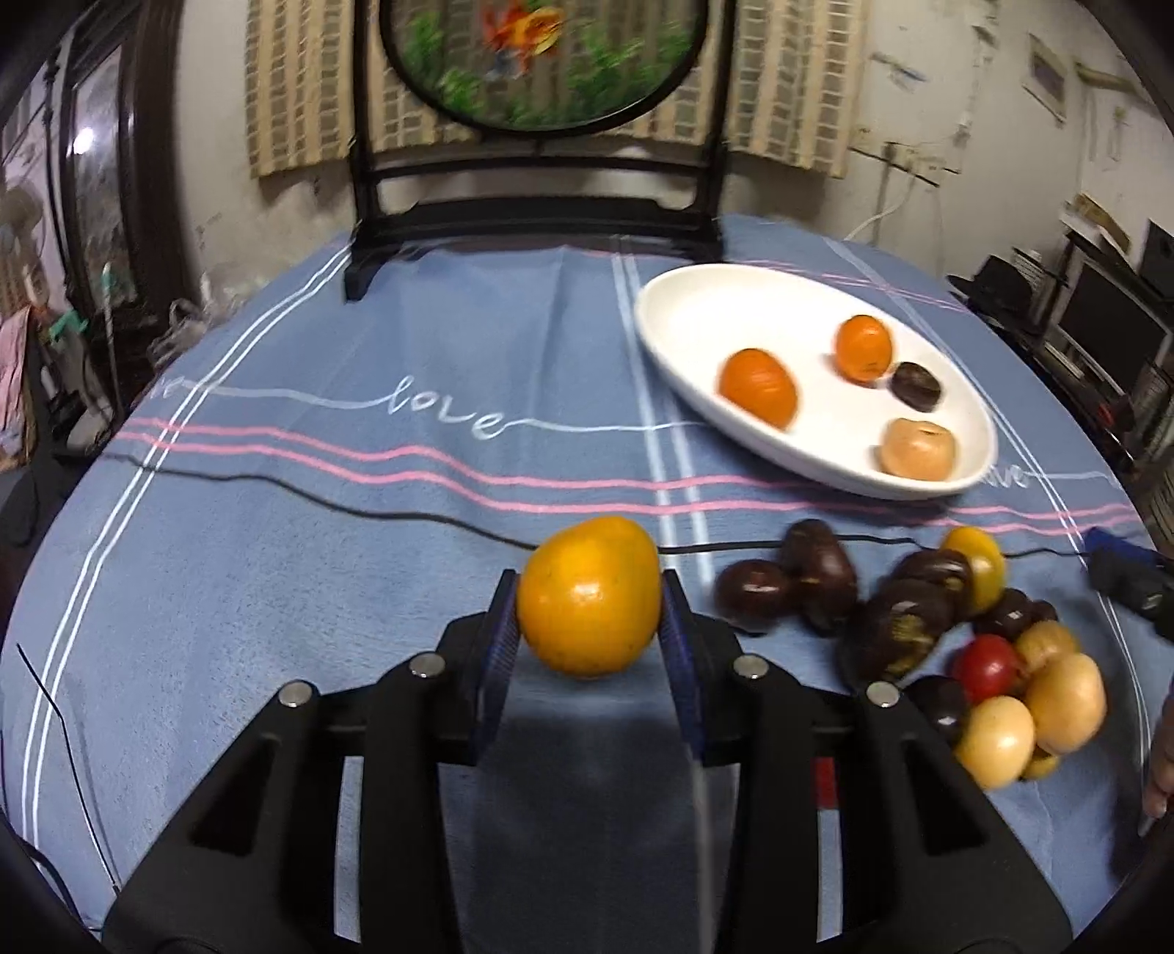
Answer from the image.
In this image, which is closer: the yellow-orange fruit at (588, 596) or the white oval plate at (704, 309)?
the yellow-orange fruit

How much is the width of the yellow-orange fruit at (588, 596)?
3.5 centimetres

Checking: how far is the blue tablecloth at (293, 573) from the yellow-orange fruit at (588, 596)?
12.9 centimetres

